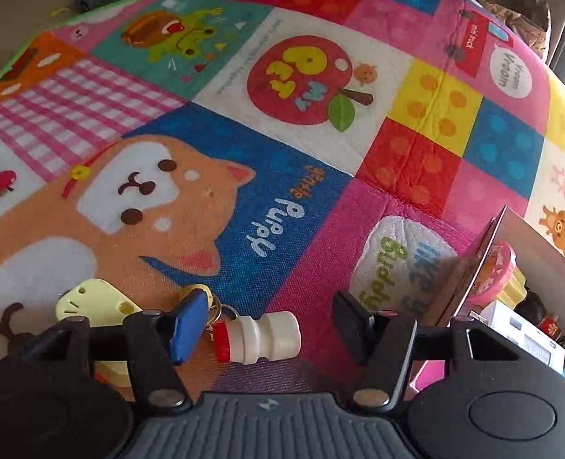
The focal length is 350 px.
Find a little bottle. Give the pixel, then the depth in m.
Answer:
(258, 337), 0.174 m

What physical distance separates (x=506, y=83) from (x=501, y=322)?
13.68 inches

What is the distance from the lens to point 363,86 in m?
0.371

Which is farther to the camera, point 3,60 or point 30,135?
point 3,60

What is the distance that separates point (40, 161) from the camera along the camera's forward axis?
24.5 cm

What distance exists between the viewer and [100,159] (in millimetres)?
266

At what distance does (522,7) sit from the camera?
0.497 meters

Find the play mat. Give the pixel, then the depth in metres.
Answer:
(310, 188), 0.304 metres

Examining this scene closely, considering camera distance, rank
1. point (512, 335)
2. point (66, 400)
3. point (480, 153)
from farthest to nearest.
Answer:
1. point (480, 153)
2. point (512, 335)
3. point (66, 400)

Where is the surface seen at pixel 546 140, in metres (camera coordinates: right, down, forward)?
(0.344, -0.110, 0.344)

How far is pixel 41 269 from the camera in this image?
184 millimetres

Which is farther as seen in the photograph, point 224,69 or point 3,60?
point 3,60

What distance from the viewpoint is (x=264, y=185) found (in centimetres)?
29.2

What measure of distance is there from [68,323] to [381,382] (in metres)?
0.081

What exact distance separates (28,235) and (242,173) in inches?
7.22

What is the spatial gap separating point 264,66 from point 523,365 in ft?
1.323

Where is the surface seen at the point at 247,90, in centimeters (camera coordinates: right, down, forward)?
(-3.9, -16.0, 37.6)

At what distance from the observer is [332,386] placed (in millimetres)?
184

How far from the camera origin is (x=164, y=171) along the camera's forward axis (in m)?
0.275
